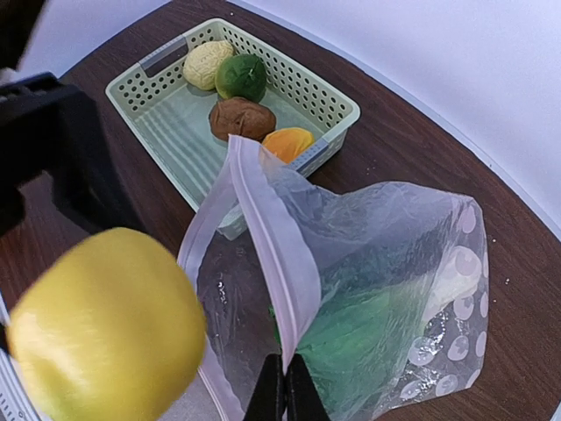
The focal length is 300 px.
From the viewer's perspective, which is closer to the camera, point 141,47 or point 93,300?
point 93,300

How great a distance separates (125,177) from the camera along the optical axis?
38.7 cm

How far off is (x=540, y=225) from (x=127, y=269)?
1.672ft

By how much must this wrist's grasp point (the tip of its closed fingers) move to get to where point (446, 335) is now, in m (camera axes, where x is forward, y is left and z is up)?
(0.190, -0.182, -0.089)

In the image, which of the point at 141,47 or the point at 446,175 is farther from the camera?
the point at 141,47

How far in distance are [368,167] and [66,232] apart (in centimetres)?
44.3

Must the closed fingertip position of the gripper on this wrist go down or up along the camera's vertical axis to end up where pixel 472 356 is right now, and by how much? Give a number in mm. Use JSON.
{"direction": "down", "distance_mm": 122}

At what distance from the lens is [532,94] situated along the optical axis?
27.2 centimetres

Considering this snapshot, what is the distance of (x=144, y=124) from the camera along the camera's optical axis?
16.41 inches

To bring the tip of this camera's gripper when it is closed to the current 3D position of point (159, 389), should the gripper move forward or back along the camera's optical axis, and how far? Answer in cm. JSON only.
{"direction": "back", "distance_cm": 2.9}

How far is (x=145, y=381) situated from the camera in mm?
60

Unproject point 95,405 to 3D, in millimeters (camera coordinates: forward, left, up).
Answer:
(51, 47, -48)

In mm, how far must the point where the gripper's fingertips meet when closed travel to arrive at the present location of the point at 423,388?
282

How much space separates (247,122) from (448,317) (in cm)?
33.0

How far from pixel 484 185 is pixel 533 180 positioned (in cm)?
9.8

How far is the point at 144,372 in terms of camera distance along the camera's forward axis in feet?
0.196

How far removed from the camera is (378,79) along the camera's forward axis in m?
0.459

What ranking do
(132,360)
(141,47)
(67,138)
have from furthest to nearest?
(141,47) > (67,138) > (132,360)

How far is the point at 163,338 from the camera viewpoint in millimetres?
67

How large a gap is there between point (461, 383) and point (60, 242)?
570mm

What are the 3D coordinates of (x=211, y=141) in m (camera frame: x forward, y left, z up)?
(0.398, 0.101, 0.093)

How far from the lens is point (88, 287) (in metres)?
0.062

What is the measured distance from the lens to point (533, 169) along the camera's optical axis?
338mm

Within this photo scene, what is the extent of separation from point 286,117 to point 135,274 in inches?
14.53

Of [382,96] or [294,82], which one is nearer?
[294,82]

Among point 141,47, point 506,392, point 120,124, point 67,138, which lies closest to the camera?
point 67,138

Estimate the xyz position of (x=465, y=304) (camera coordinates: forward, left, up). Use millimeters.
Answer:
(293, -212, -113)
